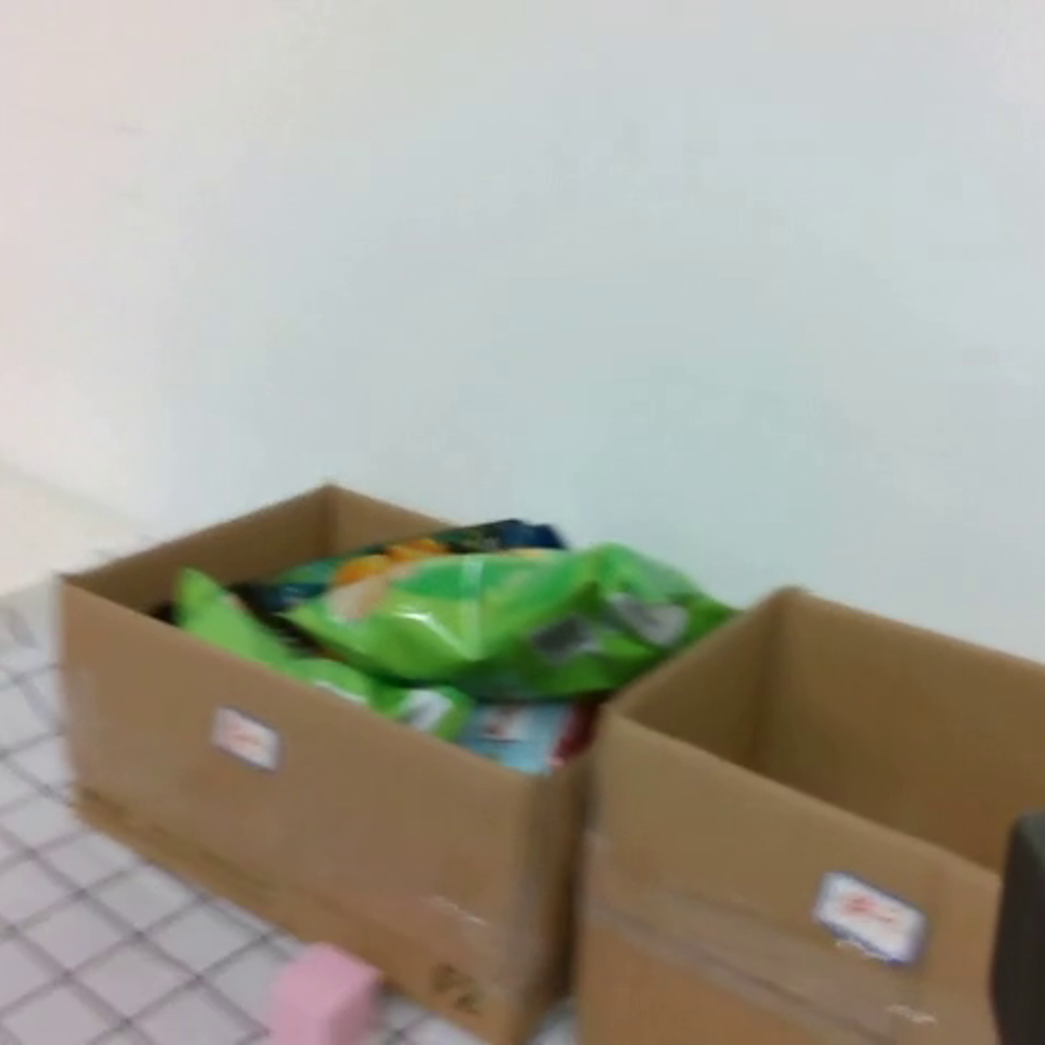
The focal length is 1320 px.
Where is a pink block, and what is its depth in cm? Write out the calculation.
Position in the image: (325, 991)
Edges: (273, 994), (377, 994)
Size in the image = 377 - 273 = 104 px
True size ≈ 4.8 cm
Depth = focal length × true size / size in the image = 1320 × 4.8 / 104 = 60.9 cm
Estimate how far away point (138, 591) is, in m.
0.739
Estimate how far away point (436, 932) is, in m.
0.599
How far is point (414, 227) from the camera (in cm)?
78.7
